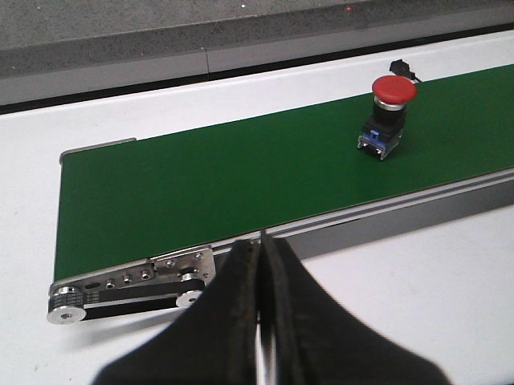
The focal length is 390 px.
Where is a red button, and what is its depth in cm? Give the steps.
Location: (391, 88)
Edges: (373, 89), (416, 89)
Size in pixels = 416 - 373 = 43 px
True size ≈ 3.7 cm
Distance = focal length * true size / size in pixels = 390 * 3.7 / 43 = 33.6 cm
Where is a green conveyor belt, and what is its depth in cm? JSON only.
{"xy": [156, 196], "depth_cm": 37.9}
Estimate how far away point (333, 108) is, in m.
0.461
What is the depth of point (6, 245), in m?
0.423
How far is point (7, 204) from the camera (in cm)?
45.9
